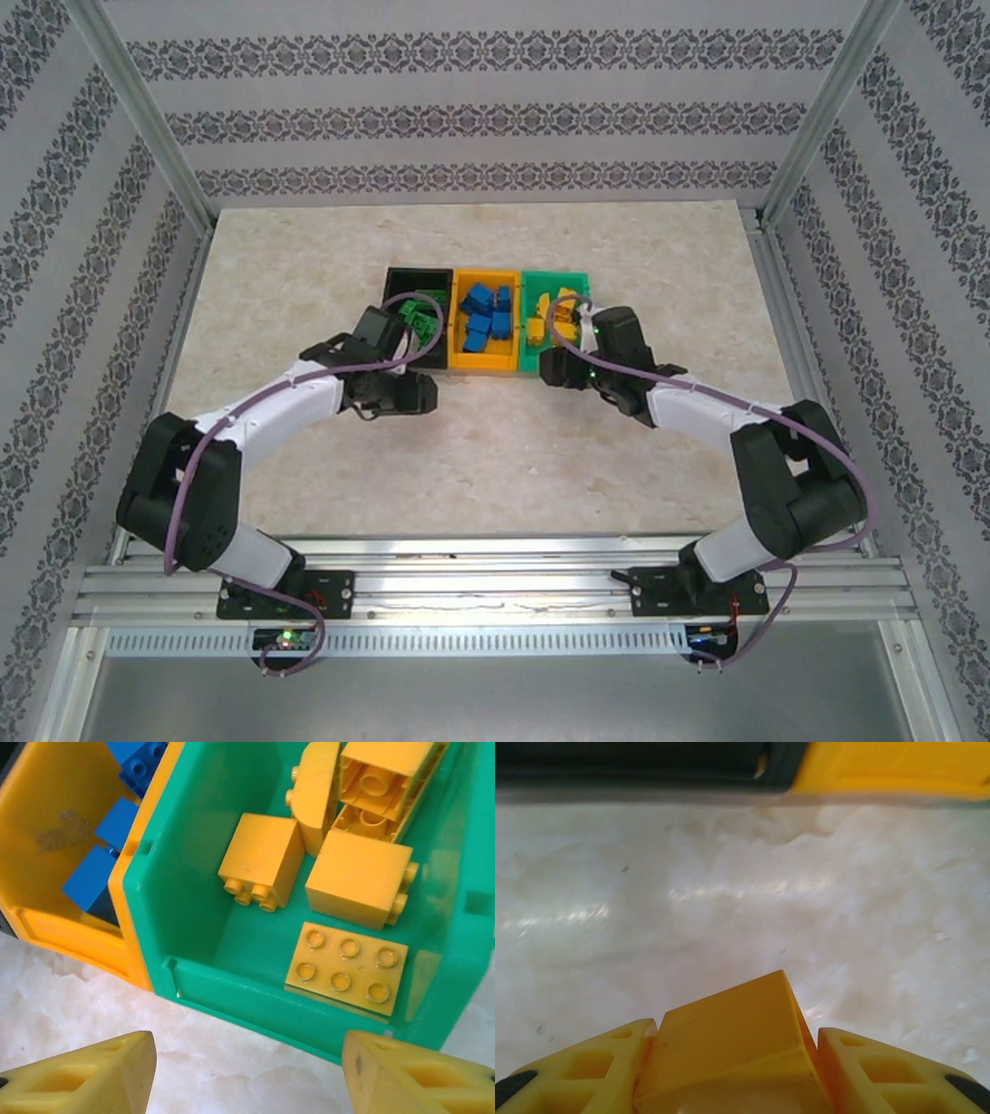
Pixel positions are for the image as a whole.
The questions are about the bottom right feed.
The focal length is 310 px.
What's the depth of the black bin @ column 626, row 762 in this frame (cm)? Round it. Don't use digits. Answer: ten centimetres
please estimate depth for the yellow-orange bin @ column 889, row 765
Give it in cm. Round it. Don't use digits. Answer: thirteen centimetres
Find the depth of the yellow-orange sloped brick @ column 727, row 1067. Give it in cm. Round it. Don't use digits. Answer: six centimetres
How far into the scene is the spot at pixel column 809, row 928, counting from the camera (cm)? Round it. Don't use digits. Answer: seventeen centimetres
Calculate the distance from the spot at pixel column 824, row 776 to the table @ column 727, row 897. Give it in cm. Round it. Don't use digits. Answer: seven centimetres
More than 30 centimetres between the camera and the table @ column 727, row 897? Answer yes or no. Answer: no
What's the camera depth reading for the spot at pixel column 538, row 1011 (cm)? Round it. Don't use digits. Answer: thirteen centimetres
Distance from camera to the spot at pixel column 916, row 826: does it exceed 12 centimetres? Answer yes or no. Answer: yes
